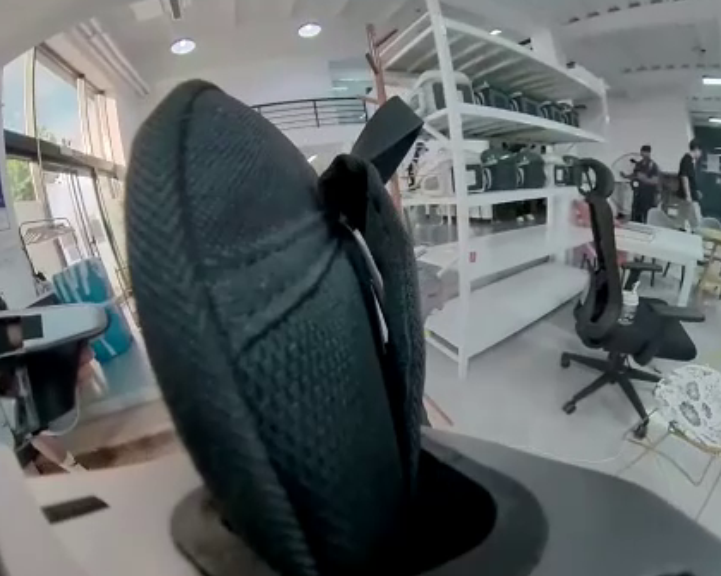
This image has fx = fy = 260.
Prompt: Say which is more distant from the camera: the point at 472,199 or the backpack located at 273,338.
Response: point at 472,199

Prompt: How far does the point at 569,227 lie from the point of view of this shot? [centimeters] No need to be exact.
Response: 213

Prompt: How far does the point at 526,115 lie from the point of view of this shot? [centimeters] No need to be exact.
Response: 111

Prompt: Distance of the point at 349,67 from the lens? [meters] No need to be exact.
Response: 5.67

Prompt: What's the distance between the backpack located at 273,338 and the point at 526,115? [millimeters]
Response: 1680

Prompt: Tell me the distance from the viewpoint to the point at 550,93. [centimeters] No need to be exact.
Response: 153

